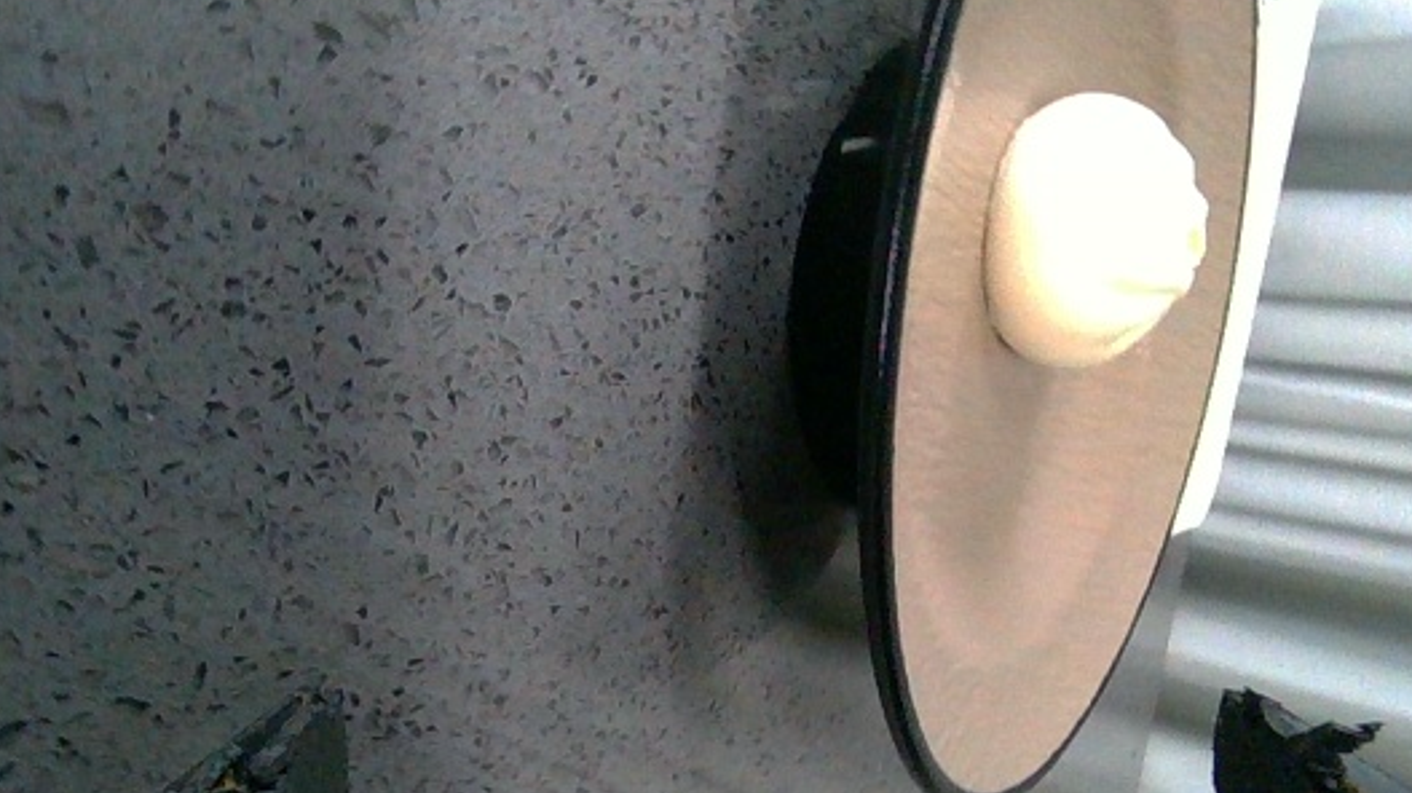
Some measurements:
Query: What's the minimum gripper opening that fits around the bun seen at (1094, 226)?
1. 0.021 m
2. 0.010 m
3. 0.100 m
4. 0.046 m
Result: 4.
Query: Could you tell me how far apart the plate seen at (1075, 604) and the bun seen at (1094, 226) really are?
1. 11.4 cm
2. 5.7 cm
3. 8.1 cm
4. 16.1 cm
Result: 1.
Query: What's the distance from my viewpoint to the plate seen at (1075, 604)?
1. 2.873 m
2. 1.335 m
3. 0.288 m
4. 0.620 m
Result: 3.
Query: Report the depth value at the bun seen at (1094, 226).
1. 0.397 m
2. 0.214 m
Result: 2.
